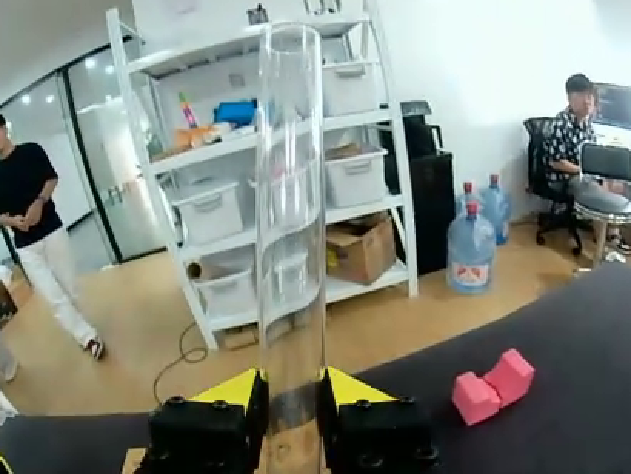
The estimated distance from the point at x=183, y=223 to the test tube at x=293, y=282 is 154 cm.
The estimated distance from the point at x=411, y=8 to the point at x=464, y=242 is 145 cm.
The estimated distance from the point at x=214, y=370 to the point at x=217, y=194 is 88 cm.
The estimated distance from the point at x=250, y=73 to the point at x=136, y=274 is 221 cm.
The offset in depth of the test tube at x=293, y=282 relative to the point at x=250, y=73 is -155 cm.
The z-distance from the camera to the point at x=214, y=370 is 150 cm.
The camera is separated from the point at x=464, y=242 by 156 cm.
